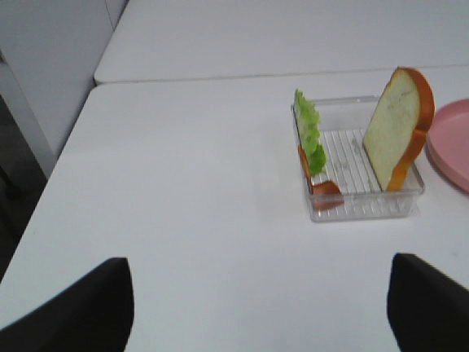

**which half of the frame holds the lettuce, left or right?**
right

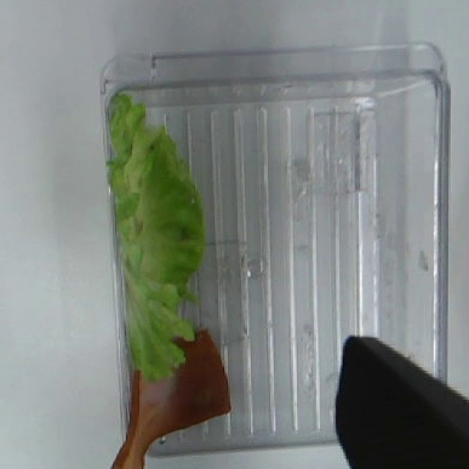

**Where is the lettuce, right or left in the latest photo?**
left

